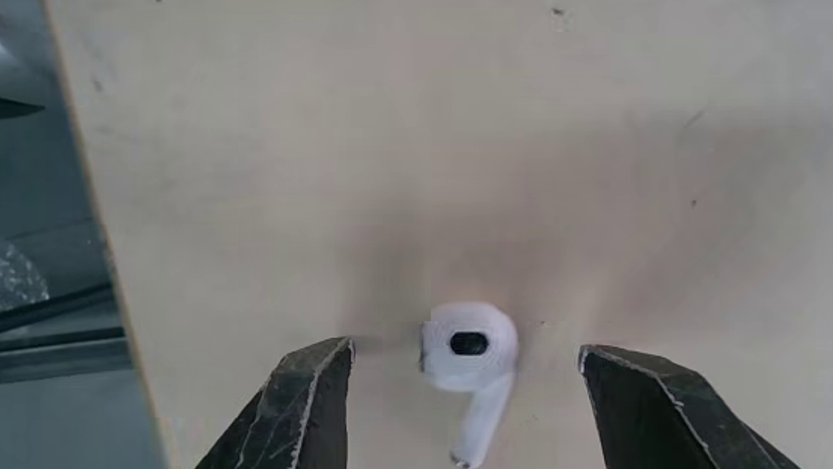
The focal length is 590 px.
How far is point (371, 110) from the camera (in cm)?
9.6
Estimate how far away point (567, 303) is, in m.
0.106
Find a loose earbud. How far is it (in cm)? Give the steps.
Position in the image: (470, 347)
Endpoints: (469, 302), (469, 468)
Apparent size = 468 - 302 = 166 px
True size ≈ 3.1 cm
Distance = focal length · true size / apparent size = 590 · 3.1 / 166 = 11.0 cm
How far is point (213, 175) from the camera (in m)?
0.099
